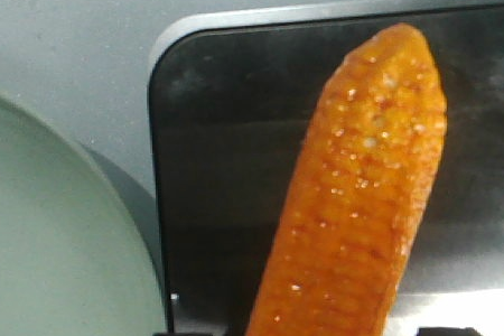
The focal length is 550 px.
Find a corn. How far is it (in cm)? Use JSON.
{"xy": [350, 257], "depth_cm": 13.7}
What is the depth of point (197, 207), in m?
0.181
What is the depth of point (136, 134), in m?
0.217
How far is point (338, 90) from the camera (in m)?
0.138
